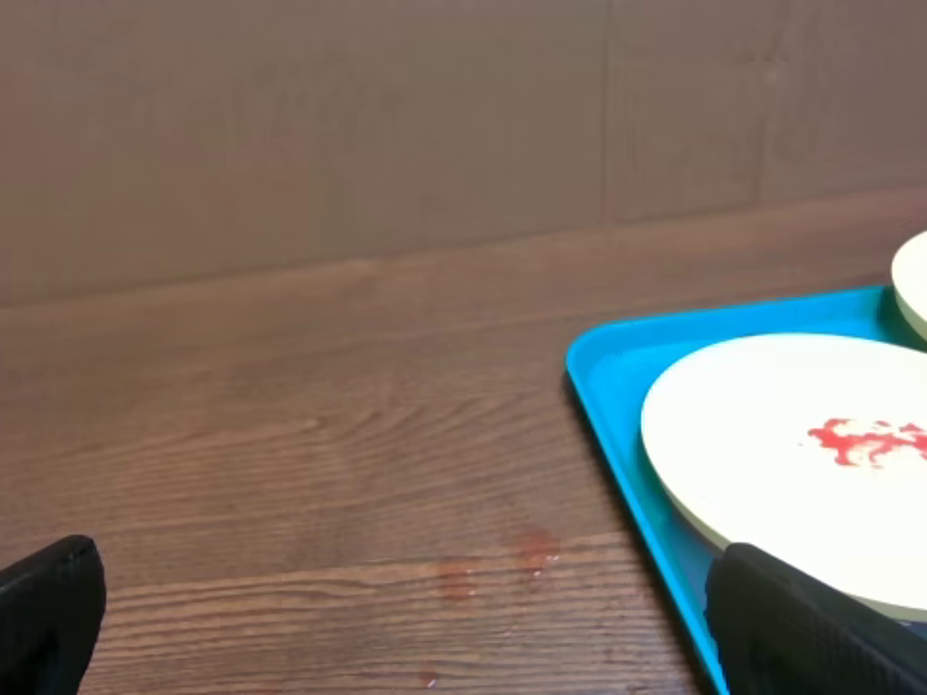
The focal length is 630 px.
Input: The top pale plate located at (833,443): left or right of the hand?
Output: right
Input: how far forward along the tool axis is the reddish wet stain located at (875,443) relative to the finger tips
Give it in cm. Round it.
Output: 19 cm
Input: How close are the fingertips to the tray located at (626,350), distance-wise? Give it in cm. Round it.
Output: 35 cm
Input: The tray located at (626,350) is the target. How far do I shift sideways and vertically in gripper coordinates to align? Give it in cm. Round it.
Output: 15 cm to the right, then 11 cm down
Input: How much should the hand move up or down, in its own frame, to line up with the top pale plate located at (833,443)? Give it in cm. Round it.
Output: 11 cm down
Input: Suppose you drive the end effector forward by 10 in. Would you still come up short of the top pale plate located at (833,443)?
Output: no
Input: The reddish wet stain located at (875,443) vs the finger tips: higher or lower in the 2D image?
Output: higher
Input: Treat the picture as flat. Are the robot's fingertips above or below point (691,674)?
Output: above
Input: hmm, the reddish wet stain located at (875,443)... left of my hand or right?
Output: right
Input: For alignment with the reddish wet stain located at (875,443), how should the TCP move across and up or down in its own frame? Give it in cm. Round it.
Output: 24 cm to the right, then 11 cm down
